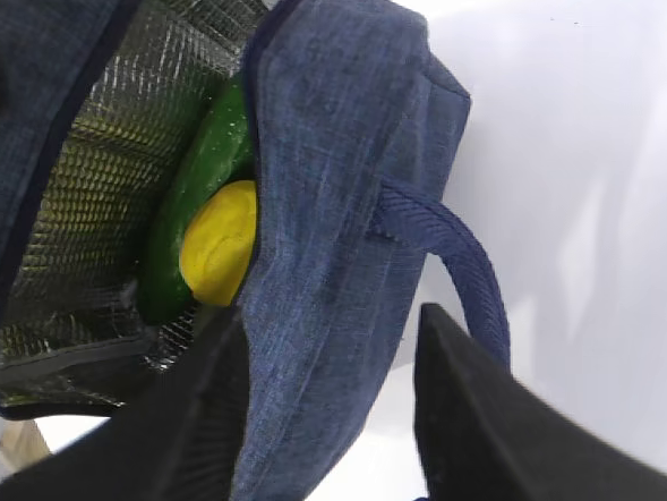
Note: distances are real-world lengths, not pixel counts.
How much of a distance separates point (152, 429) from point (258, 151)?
10.0 centimetres

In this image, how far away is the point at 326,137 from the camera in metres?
0.160

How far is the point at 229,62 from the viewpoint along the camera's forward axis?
1.030ft

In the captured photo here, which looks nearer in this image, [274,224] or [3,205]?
[274,224]

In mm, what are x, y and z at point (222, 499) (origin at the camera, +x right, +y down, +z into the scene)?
(-20, 44, 101)

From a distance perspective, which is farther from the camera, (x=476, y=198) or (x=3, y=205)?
(x=476, y=198)

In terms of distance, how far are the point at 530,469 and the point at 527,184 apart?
9.94 inches

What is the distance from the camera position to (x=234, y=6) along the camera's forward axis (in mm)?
303

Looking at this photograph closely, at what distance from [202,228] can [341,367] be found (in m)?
0.125

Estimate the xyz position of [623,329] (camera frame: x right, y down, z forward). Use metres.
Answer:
(0.133, 0.036, 0.258)

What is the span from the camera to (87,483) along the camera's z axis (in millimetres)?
62

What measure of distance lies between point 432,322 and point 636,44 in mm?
251

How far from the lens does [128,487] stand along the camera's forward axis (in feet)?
0.201

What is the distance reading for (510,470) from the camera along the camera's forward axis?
0.065 meters

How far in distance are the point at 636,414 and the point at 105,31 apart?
26.6 centimetres

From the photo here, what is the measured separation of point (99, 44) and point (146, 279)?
146 millimetres

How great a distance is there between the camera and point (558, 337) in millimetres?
273

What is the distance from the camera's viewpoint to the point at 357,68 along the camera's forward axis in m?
0.164

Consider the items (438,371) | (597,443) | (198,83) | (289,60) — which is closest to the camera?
(597,443)

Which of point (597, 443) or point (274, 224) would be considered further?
point (274, 224)

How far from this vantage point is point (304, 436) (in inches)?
6.94

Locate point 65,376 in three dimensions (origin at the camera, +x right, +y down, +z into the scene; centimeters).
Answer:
(-12.7, 6.0, 26.8)

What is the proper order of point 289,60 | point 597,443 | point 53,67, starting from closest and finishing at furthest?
point 597,443 < point 289,60 < point 53,67
